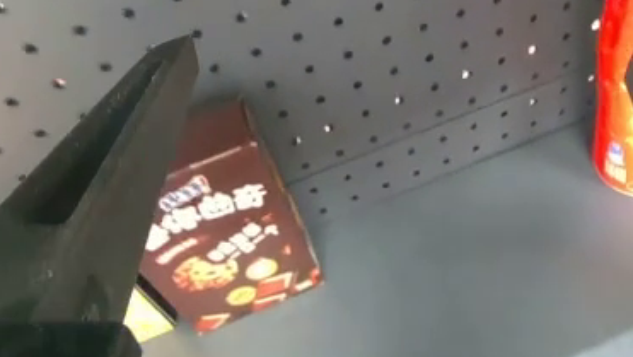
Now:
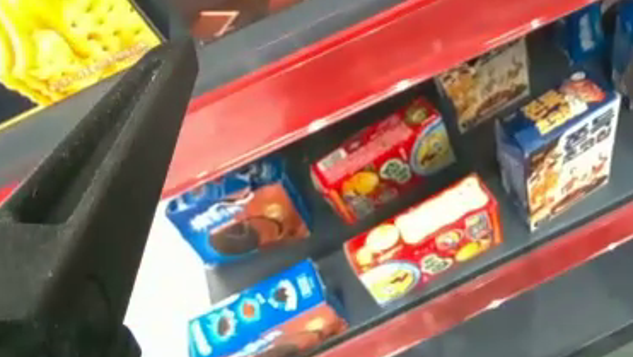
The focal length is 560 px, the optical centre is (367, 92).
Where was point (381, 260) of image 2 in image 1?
out of view
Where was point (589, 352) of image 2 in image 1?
out of view
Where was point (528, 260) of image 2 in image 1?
out of view
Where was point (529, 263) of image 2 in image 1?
out of view
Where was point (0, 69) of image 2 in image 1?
out of view
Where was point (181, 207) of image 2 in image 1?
out of view
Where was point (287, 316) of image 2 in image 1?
out of view
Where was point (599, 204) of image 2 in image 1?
out of view
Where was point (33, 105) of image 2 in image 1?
out of view
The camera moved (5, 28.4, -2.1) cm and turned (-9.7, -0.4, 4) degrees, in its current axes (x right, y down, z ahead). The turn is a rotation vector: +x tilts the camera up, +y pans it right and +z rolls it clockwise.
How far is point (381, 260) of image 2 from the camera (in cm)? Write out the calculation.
Same point in image 1: out of view, so can't triangulate
Depth by eye ≈ 52.6 cm
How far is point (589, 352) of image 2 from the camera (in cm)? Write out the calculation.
Same point in image 1: out of view, so can't triangulate
Depth by eye ≈ 83.6 cm
